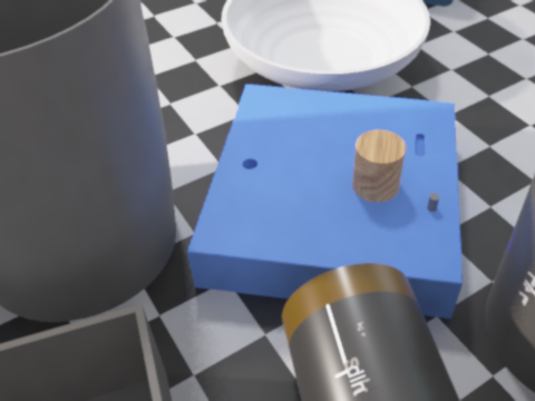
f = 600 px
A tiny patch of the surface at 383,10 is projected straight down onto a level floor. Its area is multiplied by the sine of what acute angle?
Approximately 46 deg

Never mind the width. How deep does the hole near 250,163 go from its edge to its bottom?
Approximately 0.6 cm

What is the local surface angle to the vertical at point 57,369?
Approximately 0 deg

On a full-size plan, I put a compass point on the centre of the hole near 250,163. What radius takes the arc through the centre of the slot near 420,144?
Approximately 10.0 cm

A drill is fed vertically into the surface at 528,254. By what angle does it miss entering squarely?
Approximately 90 deg

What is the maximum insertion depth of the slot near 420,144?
Approximately 0.3 cm

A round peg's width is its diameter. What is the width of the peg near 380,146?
Approximately 2.6 cm

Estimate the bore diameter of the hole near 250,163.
Approximately 0.9 cm

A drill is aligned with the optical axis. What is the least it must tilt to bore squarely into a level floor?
Approximately 43 deg

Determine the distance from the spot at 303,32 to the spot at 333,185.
Approximately 20.0 cm

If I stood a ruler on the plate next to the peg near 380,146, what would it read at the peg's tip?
Approximately 2.9 cm

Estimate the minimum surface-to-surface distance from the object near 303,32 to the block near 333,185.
Approximately 0.6 cm

